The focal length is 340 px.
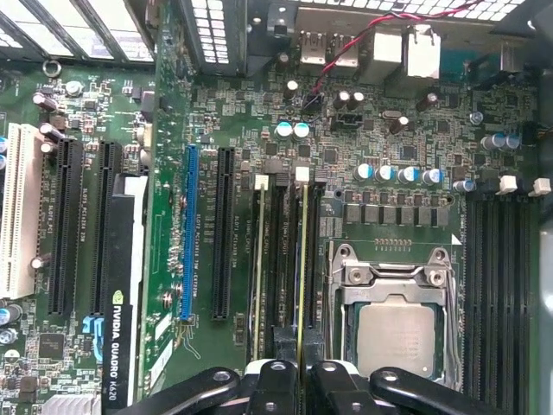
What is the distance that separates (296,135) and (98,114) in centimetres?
10.8

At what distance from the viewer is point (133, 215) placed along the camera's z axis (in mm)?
115

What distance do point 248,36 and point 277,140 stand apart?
55mm

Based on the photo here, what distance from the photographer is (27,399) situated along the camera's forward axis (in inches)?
6.84

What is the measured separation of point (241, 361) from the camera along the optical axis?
18.5cm

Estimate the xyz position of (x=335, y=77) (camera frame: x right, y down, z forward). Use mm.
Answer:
(34, -75, 191)

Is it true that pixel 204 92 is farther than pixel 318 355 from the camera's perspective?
Yes

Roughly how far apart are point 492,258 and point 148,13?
0.213m

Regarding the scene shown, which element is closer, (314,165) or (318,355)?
(318,355)

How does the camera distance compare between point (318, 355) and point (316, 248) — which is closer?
point (318, 355)

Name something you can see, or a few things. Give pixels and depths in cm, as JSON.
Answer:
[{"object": "socket", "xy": [397, 332], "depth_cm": 18.6}]

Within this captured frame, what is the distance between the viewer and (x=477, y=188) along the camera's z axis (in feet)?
0.641

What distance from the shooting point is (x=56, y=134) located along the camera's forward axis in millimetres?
174

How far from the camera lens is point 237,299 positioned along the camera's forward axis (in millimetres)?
186

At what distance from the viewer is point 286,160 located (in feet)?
0.627

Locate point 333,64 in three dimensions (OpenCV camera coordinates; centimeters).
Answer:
(2.8, -7.2, 16.5)

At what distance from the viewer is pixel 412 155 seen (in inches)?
7.76

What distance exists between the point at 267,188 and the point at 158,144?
6.5cm
